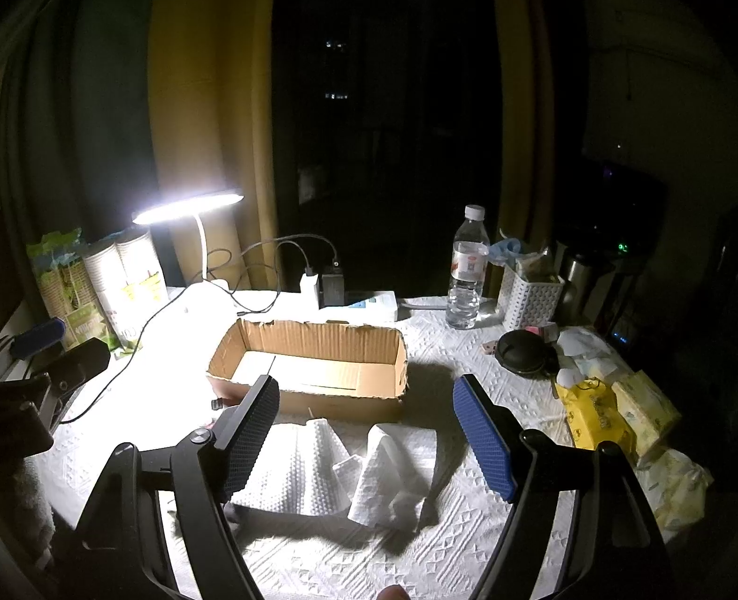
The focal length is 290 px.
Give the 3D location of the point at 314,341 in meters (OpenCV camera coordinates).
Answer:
(-0.084, 0.063, 0.437)

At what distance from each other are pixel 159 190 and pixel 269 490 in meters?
0.653

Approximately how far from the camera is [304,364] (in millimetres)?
439

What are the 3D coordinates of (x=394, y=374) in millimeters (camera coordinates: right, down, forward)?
(39, 112, 426)

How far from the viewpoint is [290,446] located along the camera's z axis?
0.266m

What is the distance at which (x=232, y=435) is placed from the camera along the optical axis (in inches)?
2.99

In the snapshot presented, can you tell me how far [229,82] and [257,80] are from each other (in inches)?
2.65

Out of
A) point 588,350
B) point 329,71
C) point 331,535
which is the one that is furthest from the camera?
point 329,71

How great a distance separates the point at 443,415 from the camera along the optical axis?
36.3 cm

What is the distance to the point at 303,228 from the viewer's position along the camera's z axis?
740mm

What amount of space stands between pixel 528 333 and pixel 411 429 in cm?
26.6

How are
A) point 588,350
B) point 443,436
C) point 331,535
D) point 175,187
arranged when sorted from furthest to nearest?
point 175,187 → point 588,350 → point 443,436 → point 331,535

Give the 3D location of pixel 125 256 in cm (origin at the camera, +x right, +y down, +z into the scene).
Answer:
(-42.5, -7.7, 36.9)

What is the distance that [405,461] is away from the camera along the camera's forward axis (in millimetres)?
281

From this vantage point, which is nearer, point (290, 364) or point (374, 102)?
point (290, 364)

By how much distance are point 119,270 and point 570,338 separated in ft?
2.693

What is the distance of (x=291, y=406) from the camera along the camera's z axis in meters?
0.341

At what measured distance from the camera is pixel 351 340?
43.0 centimetres

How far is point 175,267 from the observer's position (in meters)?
0.624

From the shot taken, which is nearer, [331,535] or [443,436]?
[331,535]

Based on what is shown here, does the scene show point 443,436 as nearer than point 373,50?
Yes

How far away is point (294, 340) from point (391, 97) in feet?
2.236

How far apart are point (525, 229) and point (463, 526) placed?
98.7cm
